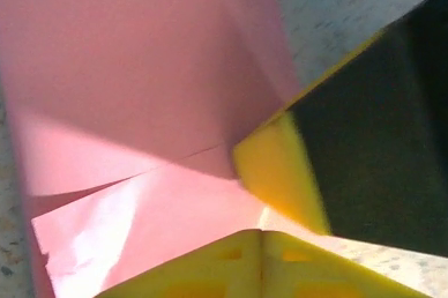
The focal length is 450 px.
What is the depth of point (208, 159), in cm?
14.7
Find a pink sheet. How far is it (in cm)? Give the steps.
Position in the image: (141, 41)
Opposite edges: (1, 85), (285, 38)
Size in pixels = sqrt((285 - 1)**2 + (85 - 38)**2) = 288 px
Actual size ~ 9.5 cm
Depth = focal length * actual size / size in pixels = 450 * 9.5 / 288 = 14.8 cm
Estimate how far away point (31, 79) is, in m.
0.13
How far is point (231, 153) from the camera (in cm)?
15.1
